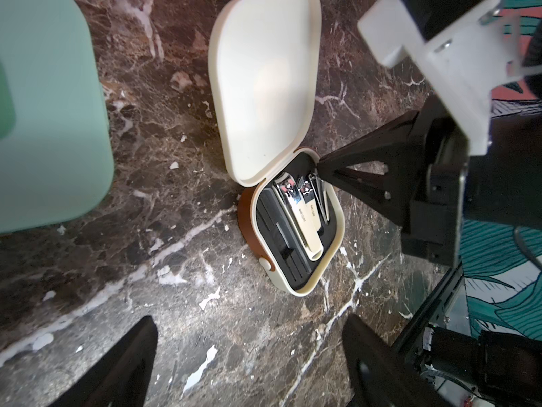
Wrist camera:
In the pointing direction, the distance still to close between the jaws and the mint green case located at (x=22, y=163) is 0.027 m.
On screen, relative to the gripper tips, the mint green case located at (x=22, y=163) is higher.
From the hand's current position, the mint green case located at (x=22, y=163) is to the left.
